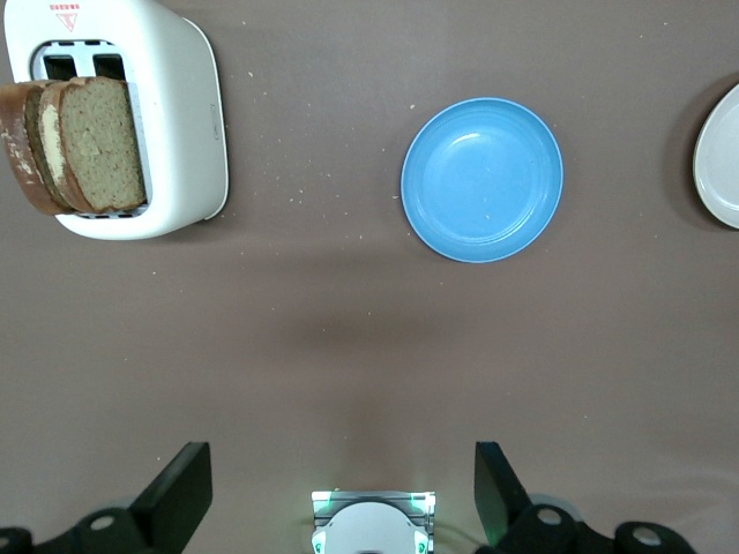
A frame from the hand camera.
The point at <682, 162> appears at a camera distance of 22.1 in.
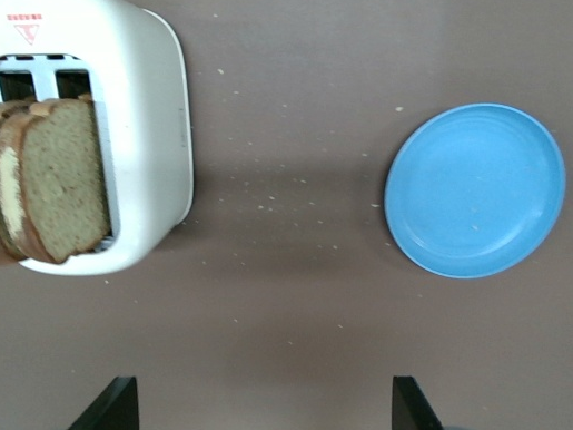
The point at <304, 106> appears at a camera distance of 18.6 in.
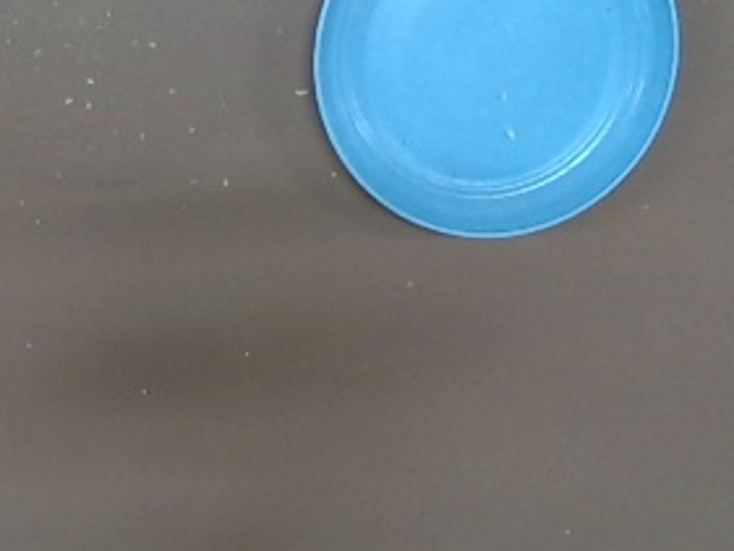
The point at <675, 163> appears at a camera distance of 23.9 in.
